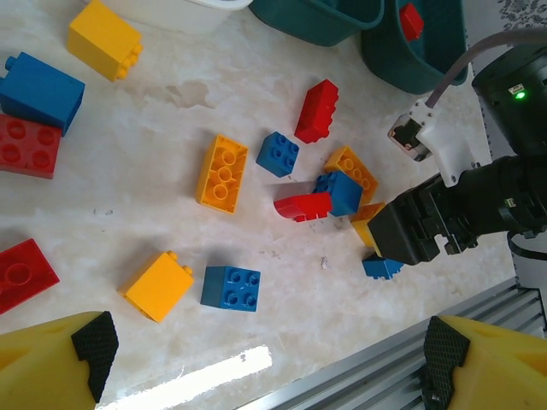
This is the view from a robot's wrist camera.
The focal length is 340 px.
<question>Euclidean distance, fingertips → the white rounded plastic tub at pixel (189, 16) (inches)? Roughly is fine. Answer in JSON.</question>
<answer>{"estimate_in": 10}</answer>
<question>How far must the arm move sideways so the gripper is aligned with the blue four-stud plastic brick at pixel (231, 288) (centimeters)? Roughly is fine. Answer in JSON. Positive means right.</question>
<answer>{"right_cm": -3}</answer>
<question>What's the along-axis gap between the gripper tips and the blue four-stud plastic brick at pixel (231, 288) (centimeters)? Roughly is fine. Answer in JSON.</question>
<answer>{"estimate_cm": 13}</answer>
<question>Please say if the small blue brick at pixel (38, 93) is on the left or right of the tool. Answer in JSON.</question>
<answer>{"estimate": "left"}</answer>
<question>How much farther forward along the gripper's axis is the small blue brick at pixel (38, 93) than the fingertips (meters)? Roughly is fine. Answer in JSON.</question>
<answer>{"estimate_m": 0.15}</answer>
